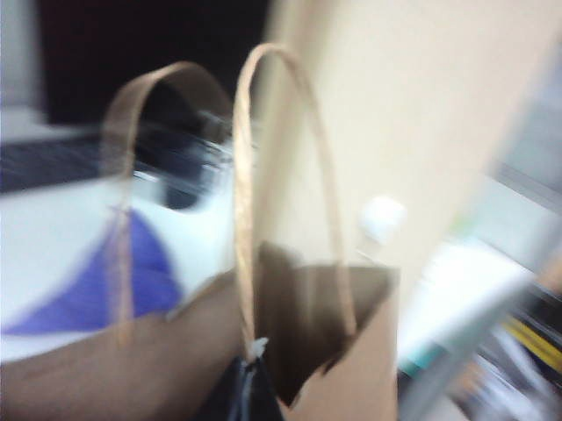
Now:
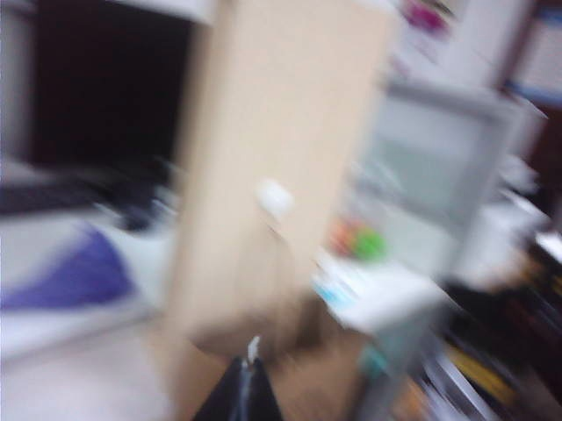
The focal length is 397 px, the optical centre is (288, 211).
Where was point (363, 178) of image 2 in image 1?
hidden
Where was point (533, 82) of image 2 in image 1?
out of view
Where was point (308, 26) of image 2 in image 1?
out of view
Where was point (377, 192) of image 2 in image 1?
hidden
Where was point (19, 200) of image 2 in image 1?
[35, 164]
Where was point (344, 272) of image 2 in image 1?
hidden
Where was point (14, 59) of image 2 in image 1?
out of view
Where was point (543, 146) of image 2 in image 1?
out of view
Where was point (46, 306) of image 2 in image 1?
[71, 326]
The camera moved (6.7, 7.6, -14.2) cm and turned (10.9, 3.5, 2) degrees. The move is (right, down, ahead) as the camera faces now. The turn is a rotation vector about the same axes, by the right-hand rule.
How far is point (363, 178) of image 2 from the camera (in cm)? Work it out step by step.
In image 1: hidden, so can't triangulate
Depth ≈ 103.7 cm
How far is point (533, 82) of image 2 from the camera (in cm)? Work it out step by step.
In image 1: out of view, so can't triangulate
Depth ≈ 234.4 cm
